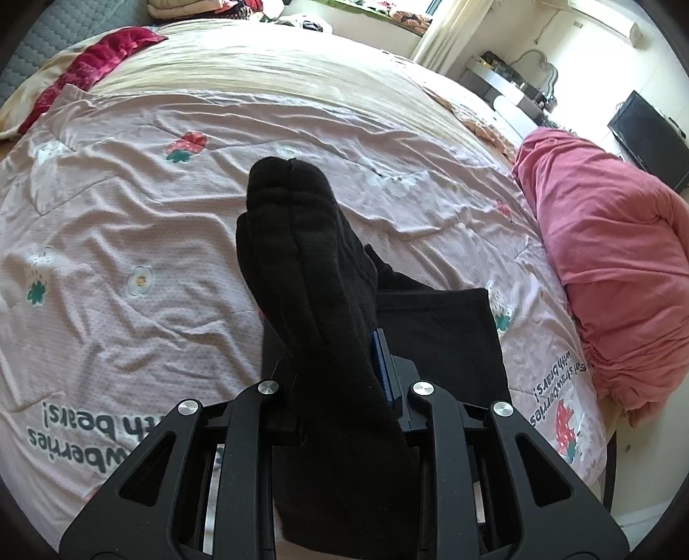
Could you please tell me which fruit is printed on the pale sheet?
Strawberries

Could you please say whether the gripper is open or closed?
The gripper is closed on the black fabric, with its jaws held apart by the cloth.

how far behind the bed seen at (x=129, y=207), depth-wise, is the surface at (x=379, y=87), in centimetres? Answer in JSON.
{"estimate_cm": 42.1}

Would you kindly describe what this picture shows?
A black two-jawed gripper is holding up part of a dark cloth item over a bed with a pale printed sheet, with a bundled pink cover to the right and a bedroom in the background.

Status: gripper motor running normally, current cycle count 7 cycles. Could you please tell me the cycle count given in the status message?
7 cycles

Find the real distance, not the image one, between the point seen at (x=452, y=340) and the bed seen at (x=129, y=207). Give it in centimetres. Answer in JSON.
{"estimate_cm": 38.2}

